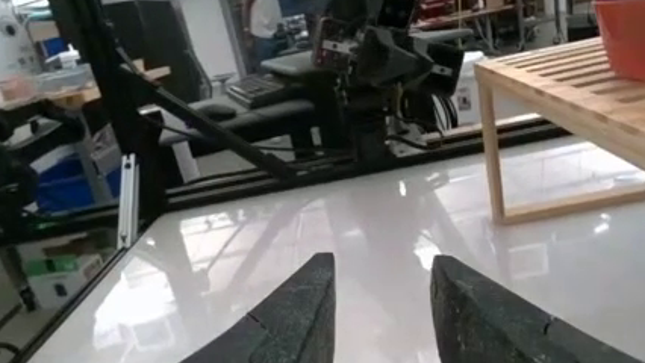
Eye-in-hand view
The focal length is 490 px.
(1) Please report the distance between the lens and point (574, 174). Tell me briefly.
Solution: Somewhere near 609 mm.
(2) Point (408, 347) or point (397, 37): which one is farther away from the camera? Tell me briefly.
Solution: Point (397, 37) sits farther back.
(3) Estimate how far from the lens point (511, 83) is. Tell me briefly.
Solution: The depth is 354 mm.
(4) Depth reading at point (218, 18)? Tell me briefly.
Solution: Roughly 4488 mm from the viewpoint.
